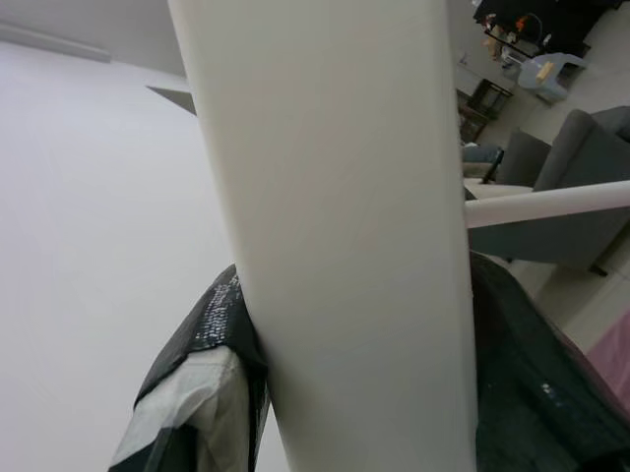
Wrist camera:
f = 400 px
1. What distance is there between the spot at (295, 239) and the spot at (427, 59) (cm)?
roughly 3.2 cm
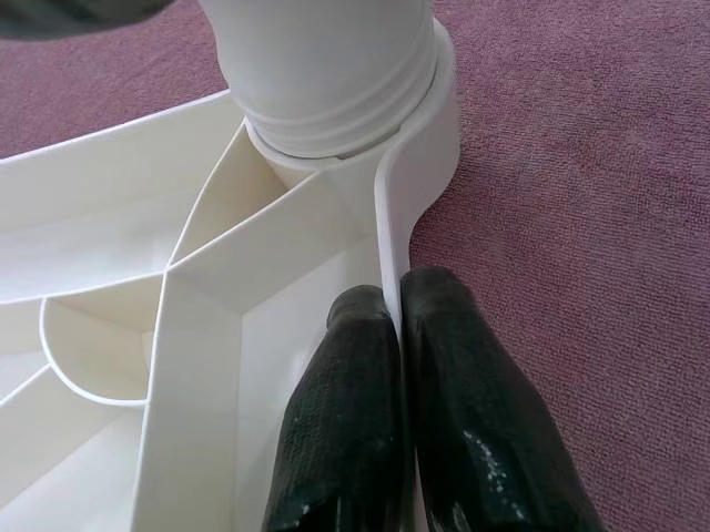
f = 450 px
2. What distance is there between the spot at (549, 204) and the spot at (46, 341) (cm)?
roughly 15.5 cm
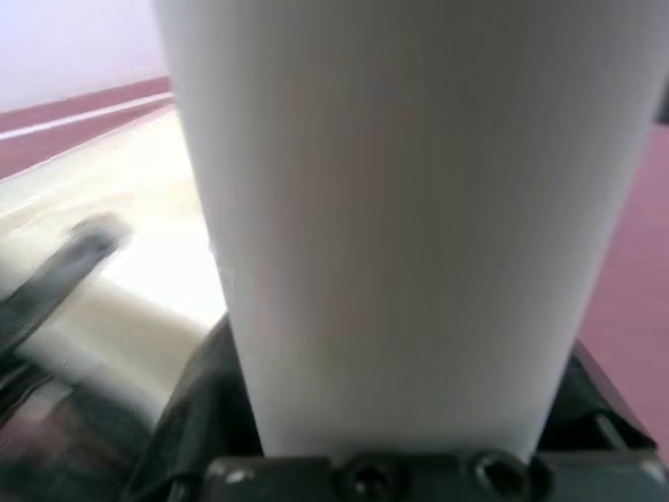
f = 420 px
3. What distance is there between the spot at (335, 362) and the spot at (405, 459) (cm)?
roughly 1.8 cm
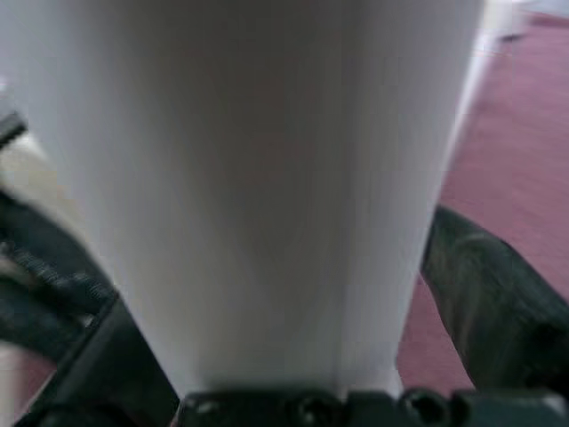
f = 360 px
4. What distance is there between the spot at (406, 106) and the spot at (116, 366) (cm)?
roughly 6.4 cm
